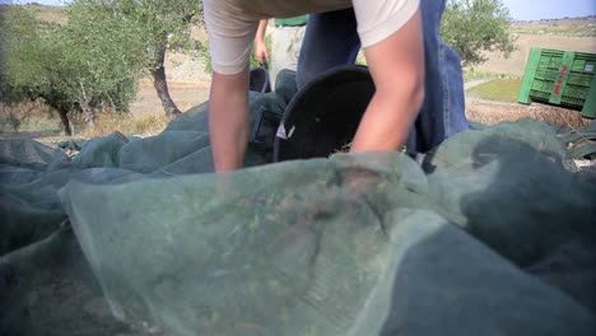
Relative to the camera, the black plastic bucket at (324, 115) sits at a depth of 2.18 m.
